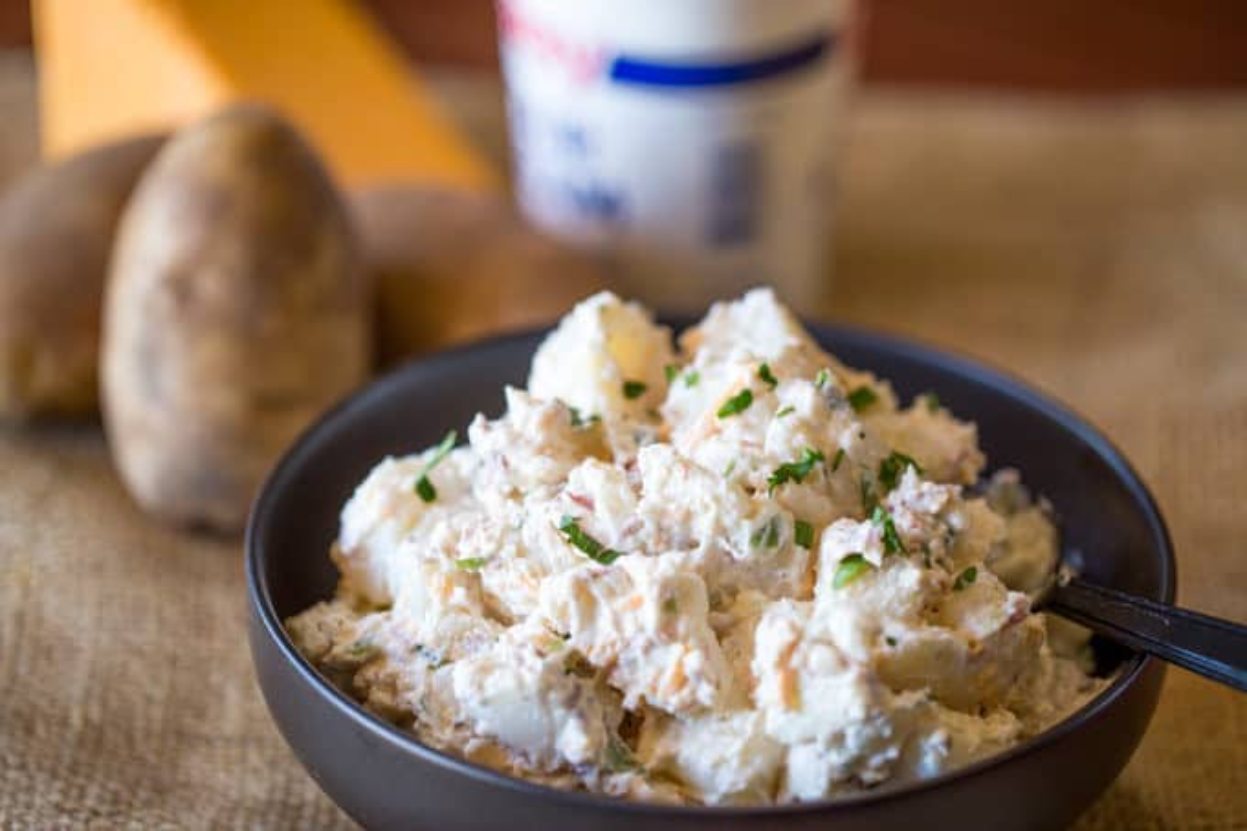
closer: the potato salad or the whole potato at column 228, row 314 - The potato salad
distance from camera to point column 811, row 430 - 419 mm
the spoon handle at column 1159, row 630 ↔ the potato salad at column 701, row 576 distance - 78 mm
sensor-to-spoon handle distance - 411 mm
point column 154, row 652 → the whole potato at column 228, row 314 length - 76 mm
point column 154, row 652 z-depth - 511 mm
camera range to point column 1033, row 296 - 663 mm
